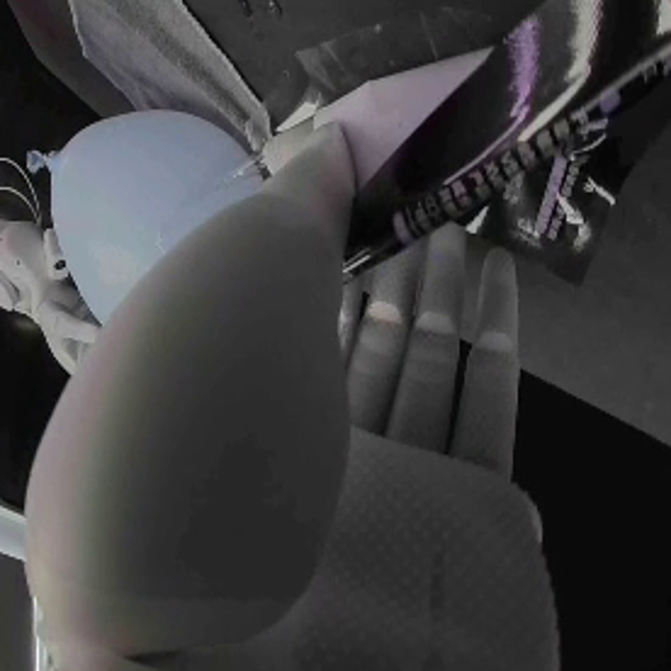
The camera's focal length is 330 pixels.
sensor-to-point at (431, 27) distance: 0.089 metres
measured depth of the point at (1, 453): 0.967 metres
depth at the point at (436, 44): 0.094 metres
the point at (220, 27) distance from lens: 0.135 metres
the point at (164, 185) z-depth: 0.176 metres
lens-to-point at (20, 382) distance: 0.956 metres
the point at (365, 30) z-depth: 0.103 metres
